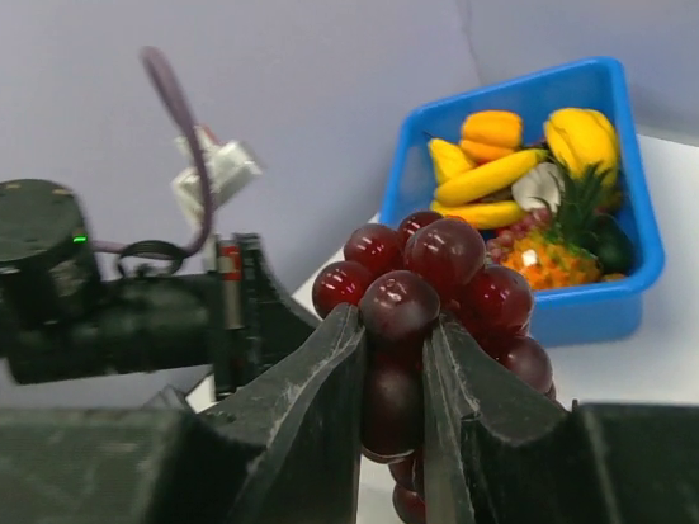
The depth of the spot at pixel <331, 133> is 33 inches.
The distance from the camera to the spot at pixel <542, 121> comes out to 29 inches.
The distance of the spot at pixel <542, 121> from the spot at pixel <423, 203> is about 8 inches.
Along the optical axis, the spot at pixel <166, 192> is offset behind the spot at pixel <363, 310> by 25 inches.
The distance separating the spot at pixel <416, 204> and the spot at pixel <166, 192> is roughly 13 inches.
